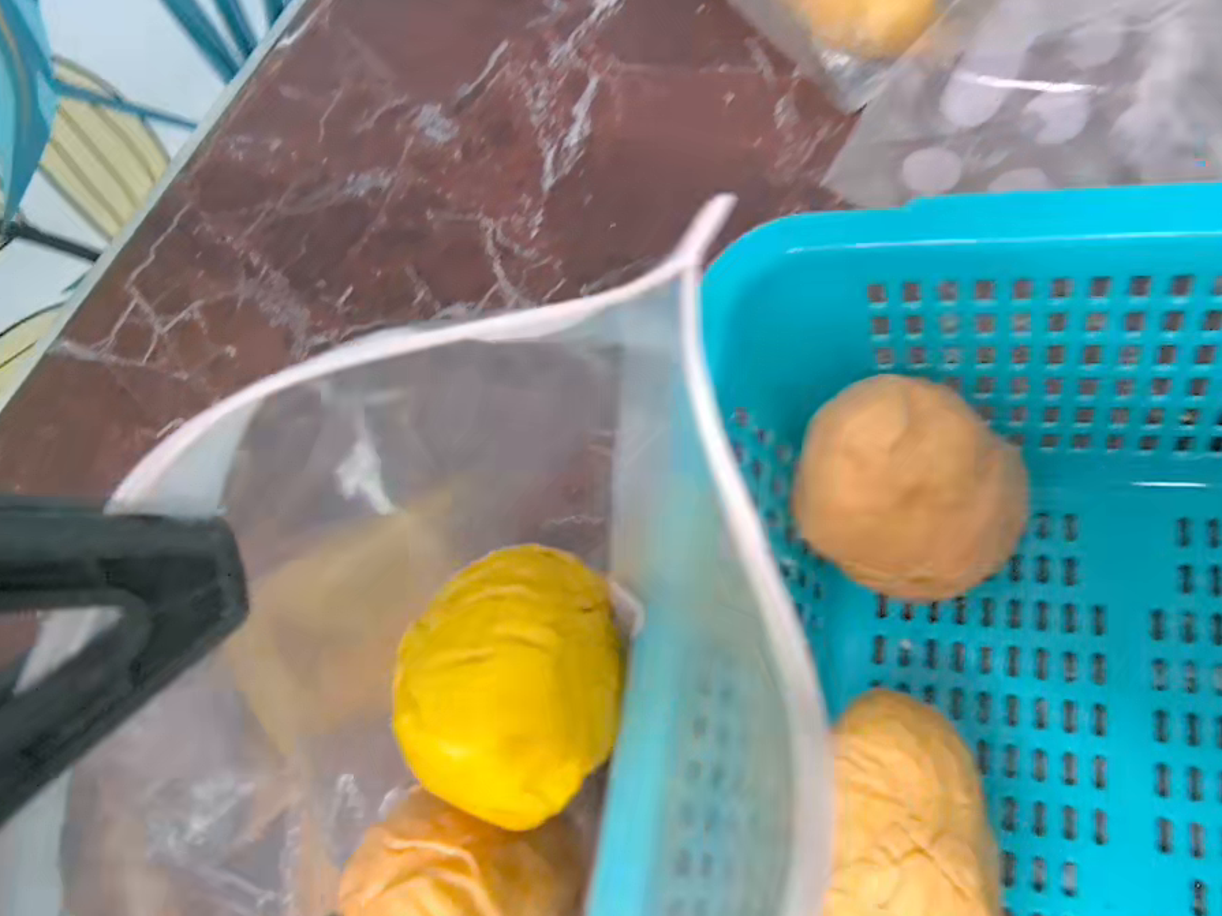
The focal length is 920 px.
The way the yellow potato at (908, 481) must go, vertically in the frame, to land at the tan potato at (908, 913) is down.
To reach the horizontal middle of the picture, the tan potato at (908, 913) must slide left.
